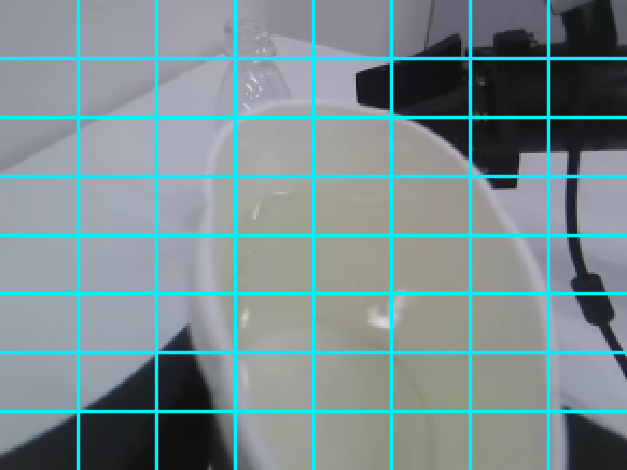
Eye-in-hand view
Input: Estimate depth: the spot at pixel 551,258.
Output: 40.9 centimetres
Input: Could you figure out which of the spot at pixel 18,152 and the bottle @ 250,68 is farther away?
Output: the spot at pixel 18,152
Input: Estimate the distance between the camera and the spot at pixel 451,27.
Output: 150.5 centimetres
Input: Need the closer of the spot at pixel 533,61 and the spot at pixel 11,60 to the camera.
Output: the spot at pixel 533,61
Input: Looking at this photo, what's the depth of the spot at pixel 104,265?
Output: 38.7 centimetres
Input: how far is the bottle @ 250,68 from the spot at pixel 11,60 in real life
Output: 28.6 centimetres
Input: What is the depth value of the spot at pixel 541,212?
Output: 45.4 centimetres
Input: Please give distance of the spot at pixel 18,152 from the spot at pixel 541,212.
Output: 52.6 centimetres
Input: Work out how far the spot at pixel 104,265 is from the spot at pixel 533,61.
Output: 33.4 centimetres
